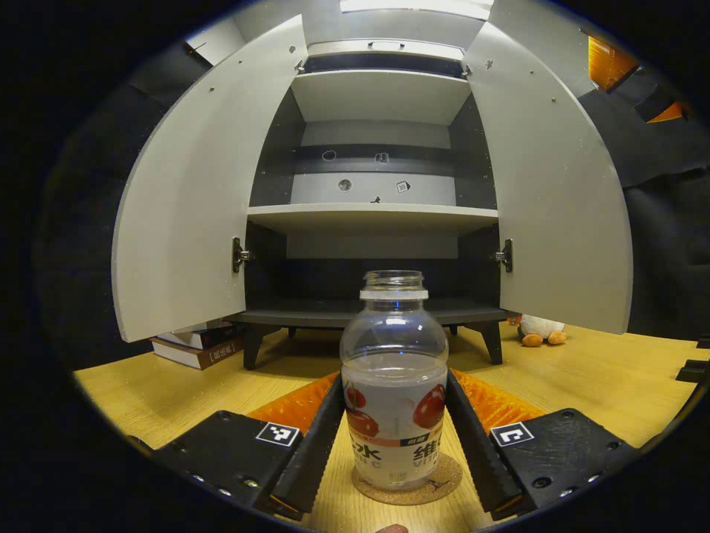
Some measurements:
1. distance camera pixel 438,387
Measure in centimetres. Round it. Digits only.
10
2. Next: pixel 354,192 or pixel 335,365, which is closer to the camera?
pixel 335,365
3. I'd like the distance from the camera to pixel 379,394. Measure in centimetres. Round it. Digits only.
10
